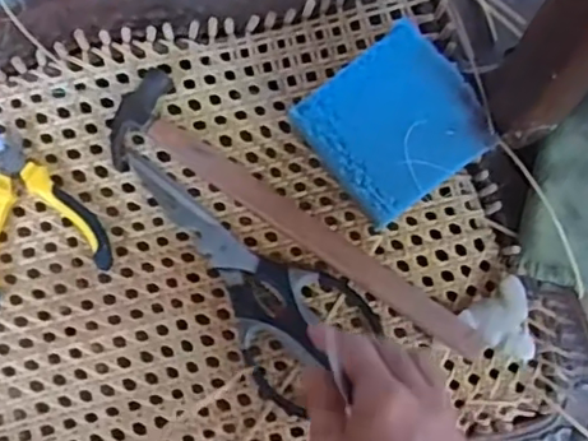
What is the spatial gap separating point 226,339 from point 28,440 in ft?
0.440

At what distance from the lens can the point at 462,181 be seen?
48.5 centimetres

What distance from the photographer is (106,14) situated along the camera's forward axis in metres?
0.483

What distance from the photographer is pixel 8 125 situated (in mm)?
476

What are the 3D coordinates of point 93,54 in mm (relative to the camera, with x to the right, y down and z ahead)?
(-127, -106, 482)

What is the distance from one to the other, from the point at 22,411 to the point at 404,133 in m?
0.287

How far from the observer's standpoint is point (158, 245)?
0.478 m

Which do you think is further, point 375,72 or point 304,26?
point 304,26

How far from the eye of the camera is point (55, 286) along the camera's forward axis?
0.473 metres

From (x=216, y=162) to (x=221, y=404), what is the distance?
6.05 inches

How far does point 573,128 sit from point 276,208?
19.1 centimetres

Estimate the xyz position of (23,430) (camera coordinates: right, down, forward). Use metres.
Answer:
(-0.166, 0.129, 0.466)

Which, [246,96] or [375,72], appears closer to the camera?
[375,72]

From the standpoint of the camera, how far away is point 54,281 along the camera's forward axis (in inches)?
18.61

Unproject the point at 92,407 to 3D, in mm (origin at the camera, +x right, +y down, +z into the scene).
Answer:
(-125, 116, 470)

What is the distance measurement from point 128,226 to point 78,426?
0.417 feet

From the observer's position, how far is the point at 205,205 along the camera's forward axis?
481mm

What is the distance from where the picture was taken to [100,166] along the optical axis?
0.480 m

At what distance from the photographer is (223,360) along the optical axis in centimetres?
47.5

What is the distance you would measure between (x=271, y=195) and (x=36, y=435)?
0.206 meters
